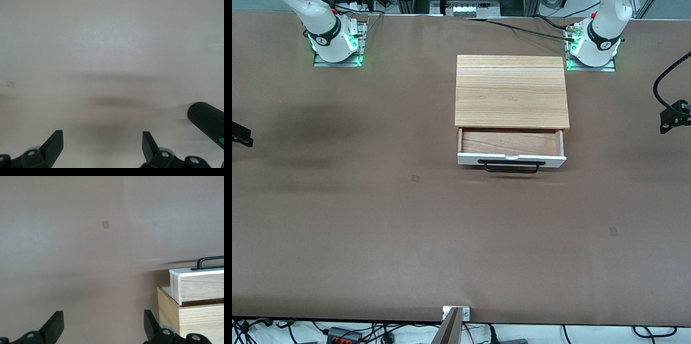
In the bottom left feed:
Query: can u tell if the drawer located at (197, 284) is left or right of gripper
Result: Right, that's it.
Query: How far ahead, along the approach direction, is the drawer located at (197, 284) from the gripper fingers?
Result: Around 10.0 in to go.
